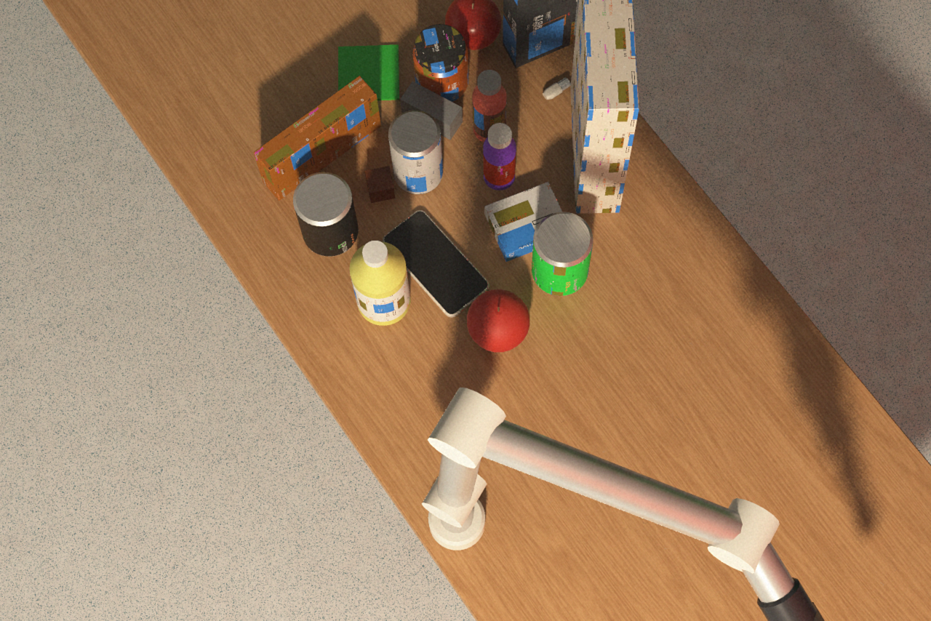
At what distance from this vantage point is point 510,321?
76.88 inches

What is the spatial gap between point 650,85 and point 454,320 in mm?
1007

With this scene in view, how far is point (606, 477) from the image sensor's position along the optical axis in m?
1.524

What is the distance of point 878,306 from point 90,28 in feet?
4.586

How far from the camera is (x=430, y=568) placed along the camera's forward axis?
2.577 metres

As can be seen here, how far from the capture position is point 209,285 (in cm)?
275.2

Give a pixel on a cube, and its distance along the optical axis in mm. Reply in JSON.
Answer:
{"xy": [380, 184], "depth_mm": 2059}

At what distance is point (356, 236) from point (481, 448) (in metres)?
0.651

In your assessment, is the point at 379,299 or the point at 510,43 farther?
the point at 510,43

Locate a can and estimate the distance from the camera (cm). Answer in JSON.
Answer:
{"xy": [416, 151], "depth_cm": 197.6}

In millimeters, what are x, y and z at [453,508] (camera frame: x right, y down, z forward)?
(-13, 222, 1763)

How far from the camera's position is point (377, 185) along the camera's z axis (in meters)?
2.059

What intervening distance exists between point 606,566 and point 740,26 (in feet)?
4.399

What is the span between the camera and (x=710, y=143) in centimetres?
283.0

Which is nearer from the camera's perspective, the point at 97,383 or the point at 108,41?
the point at 108,41

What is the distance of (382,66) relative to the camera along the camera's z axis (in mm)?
2151

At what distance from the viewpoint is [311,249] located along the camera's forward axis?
6.745 ft

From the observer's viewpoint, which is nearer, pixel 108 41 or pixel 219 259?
pixel 108 41

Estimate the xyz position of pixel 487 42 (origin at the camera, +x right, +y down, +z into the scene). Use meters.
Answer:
(0.030, -0.362, 2.125)
